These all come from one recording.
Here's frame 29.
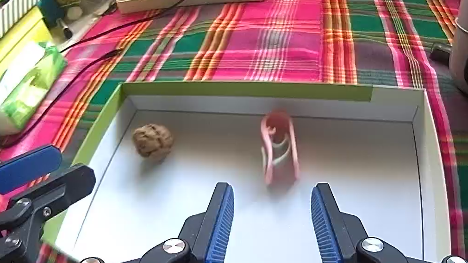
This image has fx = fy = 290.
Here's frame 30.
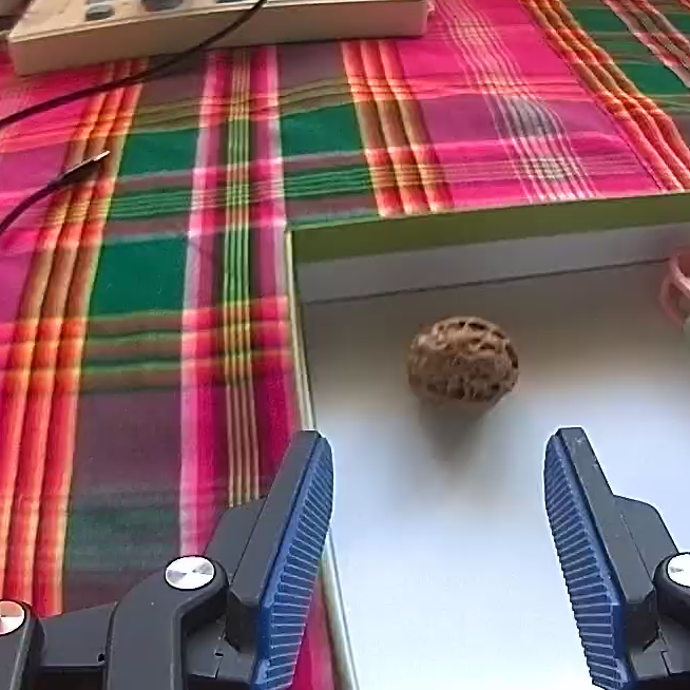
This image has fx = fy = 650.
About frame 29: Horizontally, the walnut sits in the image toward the left.
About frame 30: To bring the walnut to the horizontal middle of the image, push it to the left.
